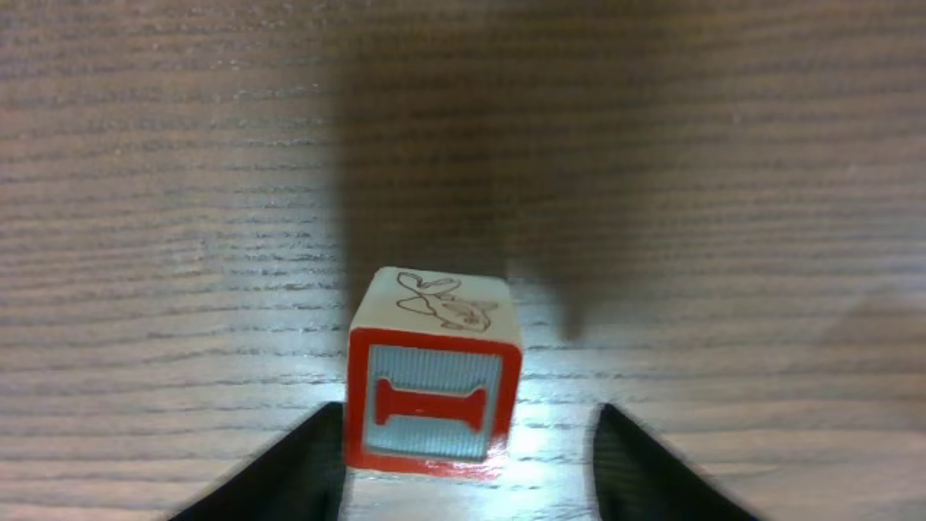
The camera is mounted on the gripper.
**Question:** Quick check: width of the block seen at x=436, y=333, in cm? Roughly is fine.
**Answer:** About 3 cm.

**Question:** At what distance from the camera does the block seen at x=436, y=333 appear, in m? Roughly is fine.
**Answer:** That's 0.08 m.

